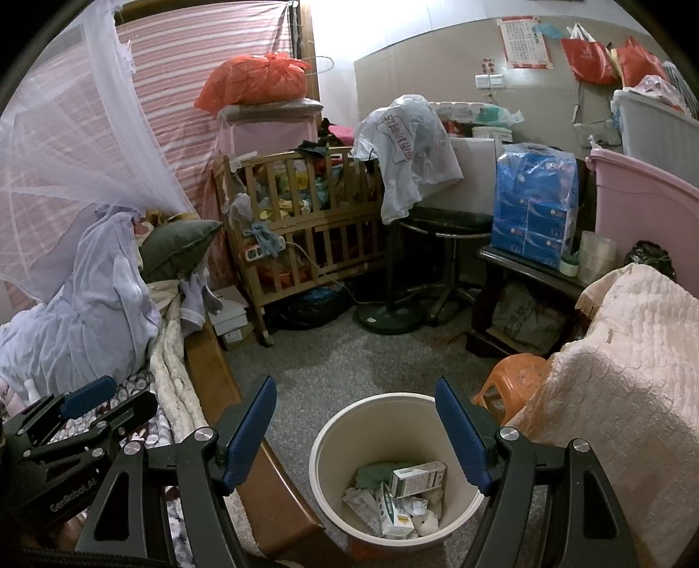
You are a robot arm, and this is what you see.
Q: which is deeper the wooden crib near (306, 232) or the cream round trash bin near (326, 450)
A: It's the wooden crib.
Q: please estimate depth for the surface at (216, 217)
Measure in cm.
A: Roughly 138.2 cm.
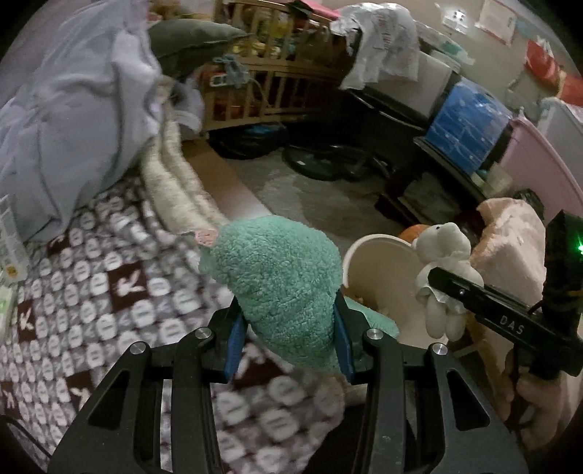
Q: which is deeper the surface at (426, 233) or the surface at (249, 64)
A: It's the surface at (249, 64).
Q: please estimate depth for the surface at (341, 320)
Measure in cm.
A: Roughly 8.7 cm.
